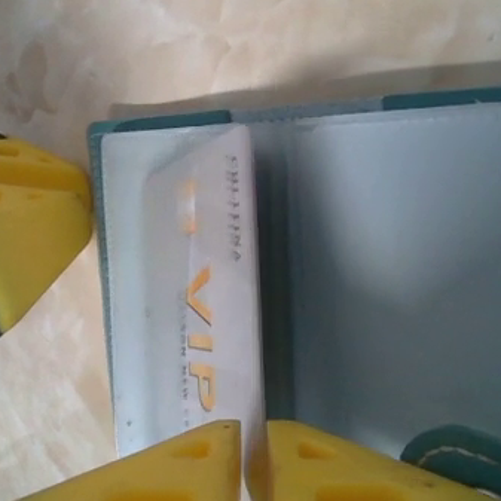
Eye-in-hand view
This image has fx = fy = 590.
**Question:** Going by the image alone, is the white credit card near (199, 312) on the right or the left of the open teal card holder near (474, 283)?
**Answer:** Left

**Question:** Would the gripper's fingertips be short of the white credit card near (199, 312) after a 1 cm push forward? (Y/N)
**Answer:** Y

